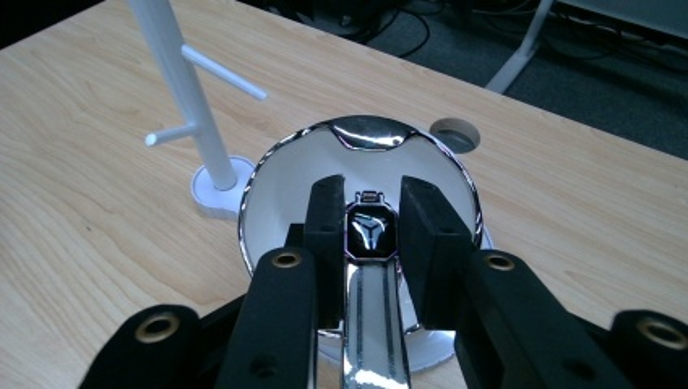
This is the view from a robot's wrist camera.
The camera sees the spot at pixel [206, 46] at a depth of 448 mm.
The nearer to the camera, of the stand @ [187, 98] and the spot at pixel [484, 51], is the stand @ [187, 98].
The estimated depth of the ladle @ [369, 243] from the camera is 99 mm.
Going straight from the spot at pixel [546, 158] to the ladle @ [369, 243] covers 299 mm.
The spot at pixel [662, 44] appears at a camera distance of 1547 mm.
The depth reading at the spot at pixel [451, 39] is 1580 mm.
